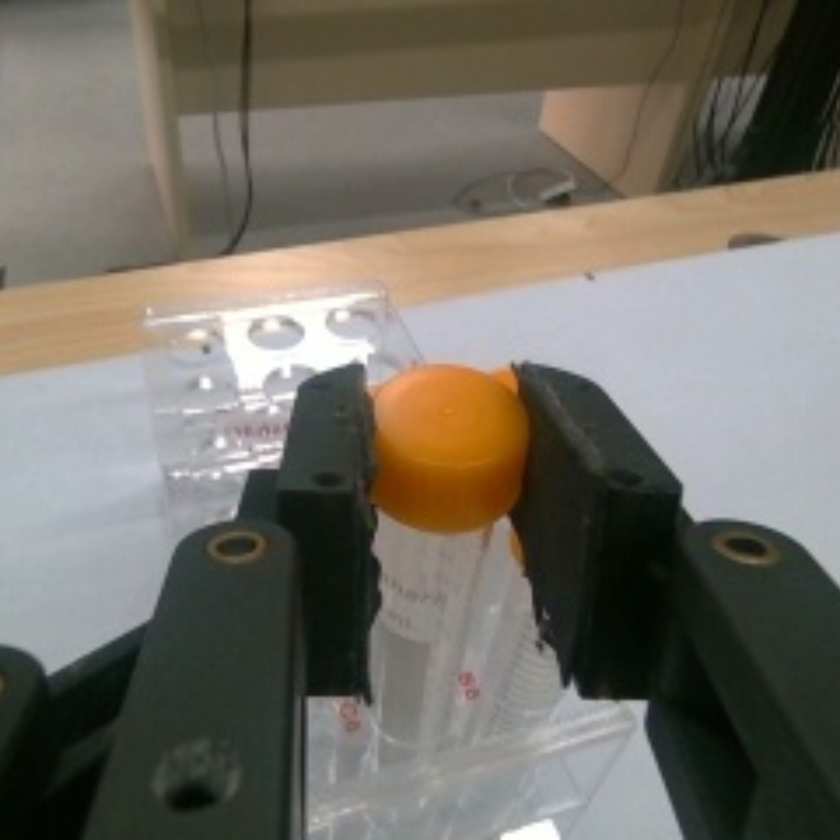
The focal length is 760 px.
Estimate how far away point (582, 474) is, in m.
0.079
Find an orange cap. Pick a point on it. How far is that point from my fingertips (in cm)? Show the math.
Where the fingertips would meet: at (430, 433), depth ≈ 11.2 cm
Orange cap: at (463, 488), depth ≈ 9.0 cm
Ahead = object depth − fingertip depth = 9.0 − 11.2 = -2.2 cm
Right of the fingertips ≈ 0.2 cm
Down from the fingertips ≈ 0.6 cm
Straight-line distance = √(ahead² + right² + down²) = √((-2.2)² + 0.2² + 0.6²) = 2.3 cm
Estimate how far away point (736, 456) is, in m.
0.300
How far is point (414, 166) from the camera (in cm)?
202.6
